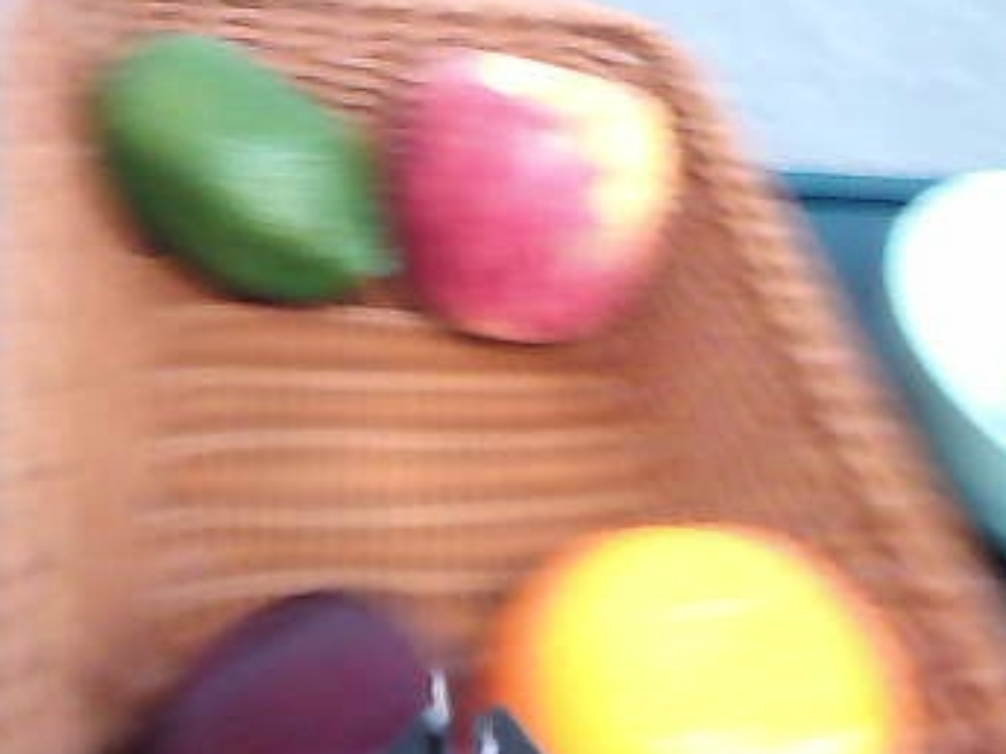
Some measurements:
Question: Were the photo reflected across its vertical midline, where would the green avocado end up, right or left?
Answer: right

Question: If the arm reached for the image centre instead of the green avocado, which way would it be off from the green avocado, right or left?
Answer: right

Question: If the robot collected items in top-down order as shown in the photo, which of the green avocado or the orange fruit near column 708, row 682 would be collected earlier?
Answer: the green avocado

